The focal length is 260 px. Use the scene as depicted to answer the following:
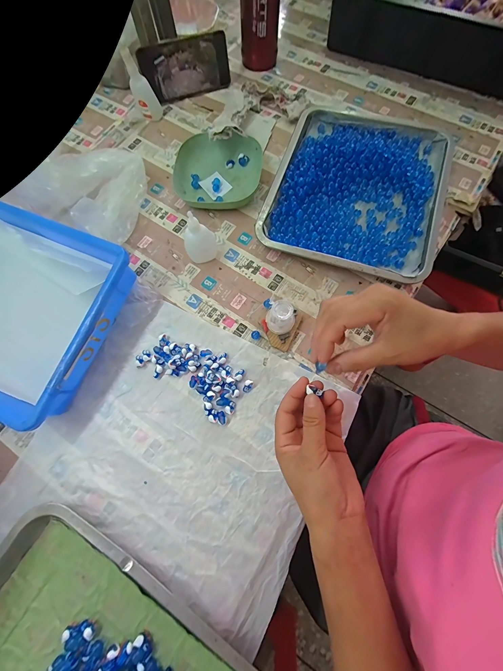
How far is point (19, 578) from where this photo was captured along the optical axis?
299 millimetres

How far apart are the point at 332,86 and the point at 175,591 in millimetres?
851

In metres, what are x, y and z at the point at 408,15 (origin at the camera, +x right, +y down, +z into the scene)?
(0.281, -0.572, 0.470)

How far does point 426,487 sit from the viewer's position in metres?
0.30

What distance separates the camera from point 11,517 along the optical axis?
0.32 metres

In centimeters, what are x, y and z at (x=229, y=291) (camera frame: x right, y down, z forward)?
(-3.4, -6.7, 40.1)

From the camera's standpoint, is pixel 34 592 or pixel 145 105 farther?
pixel 145 105

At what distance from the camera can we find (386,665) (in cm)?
21.5

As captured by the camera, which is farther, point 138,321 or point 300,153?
point 300,153

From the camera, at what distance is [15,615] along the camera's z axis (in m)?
0.29

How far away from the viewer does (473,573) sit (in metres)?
0.18

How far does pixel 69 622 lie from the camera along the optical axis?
0.929 ft

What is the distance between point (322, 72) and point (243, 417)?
28.06 inches

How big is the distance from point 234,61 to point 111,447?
78.0 cm

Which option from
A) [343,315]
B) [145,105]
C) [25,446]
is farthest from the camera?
[145,105]

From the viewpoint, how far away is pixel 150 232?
0.44m

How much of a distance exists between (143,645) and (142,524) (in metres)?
0.10

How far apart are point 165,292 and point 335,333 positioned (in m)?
0.28

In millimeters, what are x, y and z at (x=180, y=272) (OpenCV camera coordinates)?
(-112, -99, 414)

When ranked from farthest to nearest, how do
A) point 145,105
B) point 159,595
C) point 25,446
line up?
point 145,105 > point 25,446 > point 159,595

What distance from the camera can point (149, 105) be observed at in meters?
0.49

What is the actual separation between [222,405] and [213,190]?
35.8 cm

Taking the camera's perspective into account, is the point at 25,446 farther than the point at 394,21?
No
